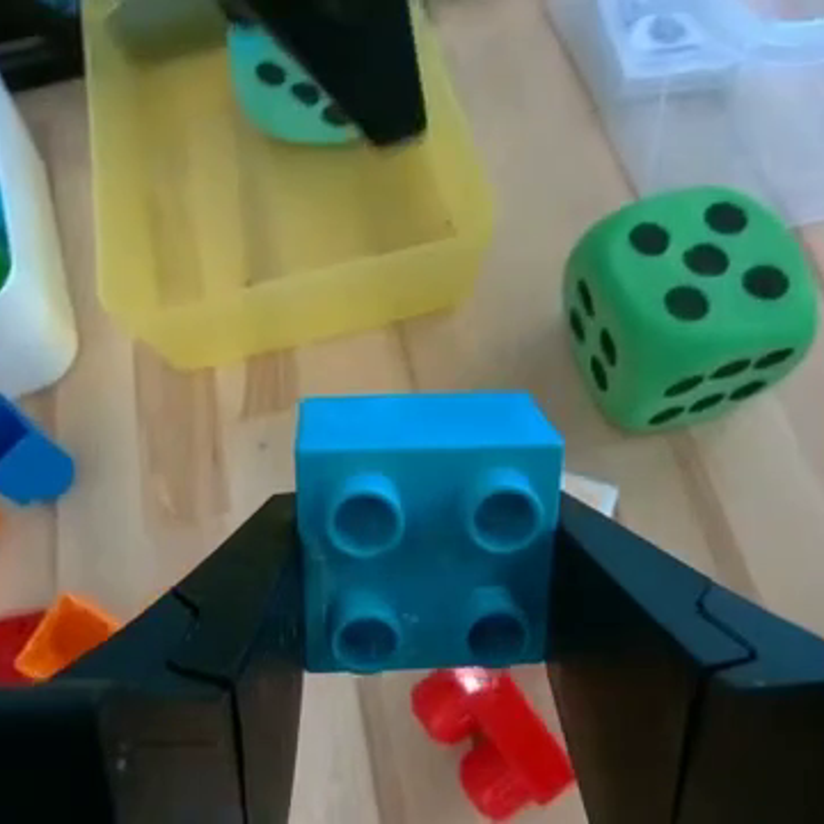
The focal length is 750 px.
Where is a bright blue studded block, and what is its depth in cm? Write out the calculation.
Position in the image: (426, 468)
Opposite edges: (301, 537), (554, 526)
Span in pixels = sqrt((554 - 301)**2 + (537 - 526)**2) = 253 px
Physical span ~ 3.1 cm
Depth = focal length * physical span / span in pixels = 750 * 3.1 / 253 = 9.2 cm
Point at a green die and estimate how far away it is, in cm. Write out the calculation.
Position in the image: (687, 284)
Opposite edges: (573, 343), (807, 265)
Span in pixels = sqrt((807 - 573)**2 + (343 - 265)**2) = 247 px
Physical span ~ 9.8 cm
Depth = focal length * physical span / span in pixels = 750 * 9.8 / 247 = 29.8 cm
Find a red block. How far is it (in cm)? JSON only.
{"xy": [468, 701], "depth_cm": 28.2}
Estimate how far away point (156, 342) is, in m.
0.36
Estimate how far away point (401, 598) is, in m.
0.09
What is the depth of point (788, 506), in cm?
32.7
